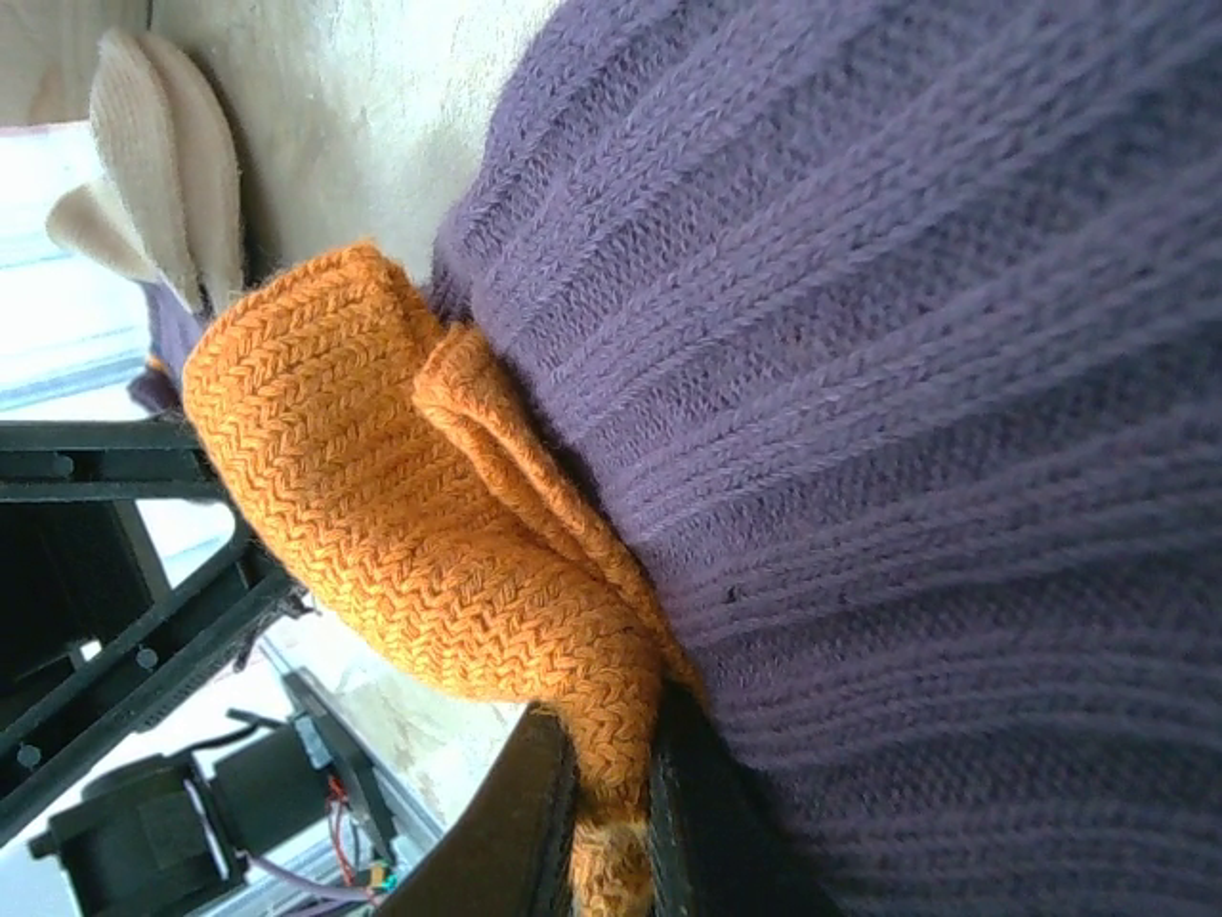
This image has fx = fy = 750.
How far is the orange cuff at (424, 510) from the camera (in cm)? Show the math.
Real size: about 6.8 cm
Endpoints: (261, 286), (648, 815)
Apparent size = sqrt((648 - 261)^2 + (815 - 286)^2) = 655 px
Depth = focal length * real size / apparent size = 750 * 6.8 / 655 = 7.8 cm
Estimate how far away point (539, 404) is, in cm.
8.0
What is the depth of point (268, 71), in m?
0.148
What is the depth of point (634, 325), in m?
0.065
